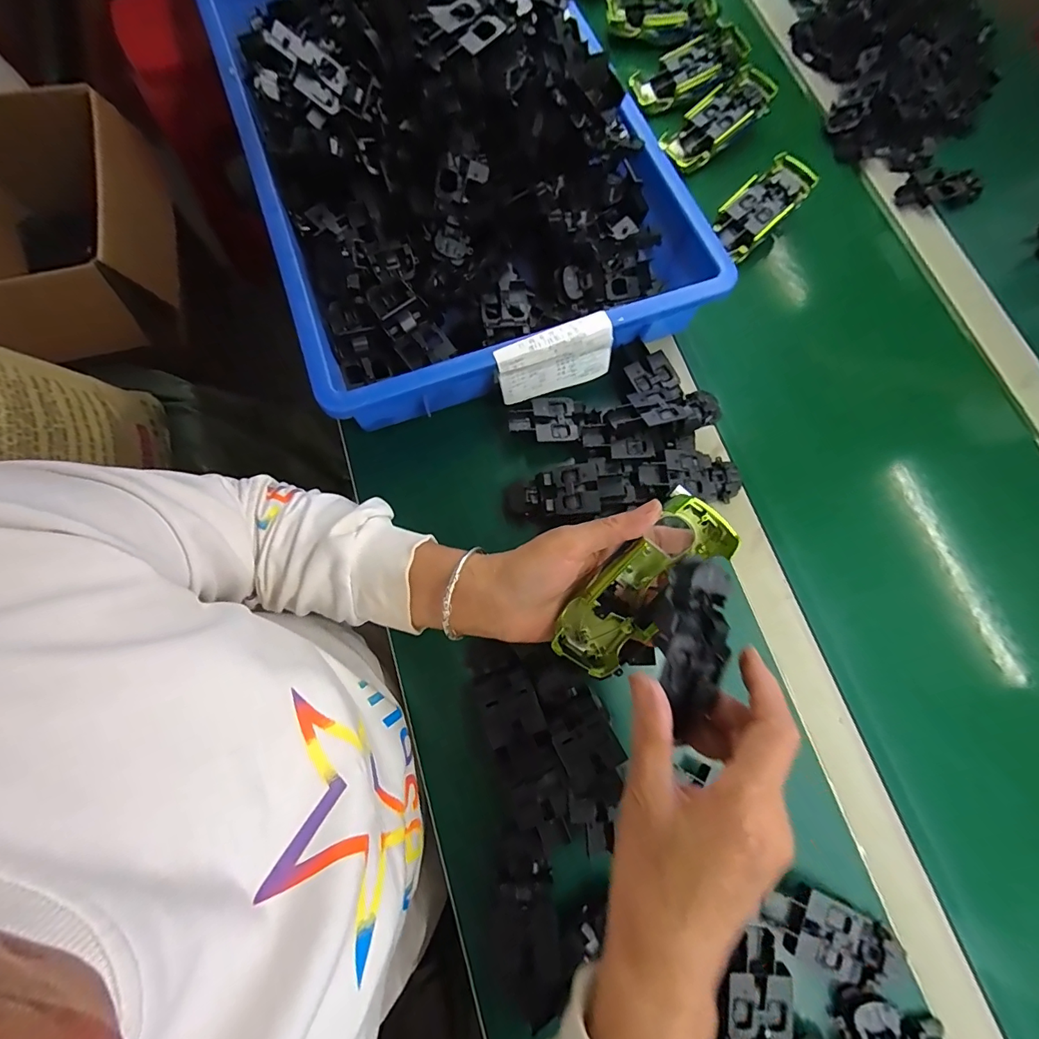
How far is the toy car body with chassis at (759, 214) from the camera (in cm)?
49.0
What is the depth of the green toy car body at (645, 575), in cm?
30.3
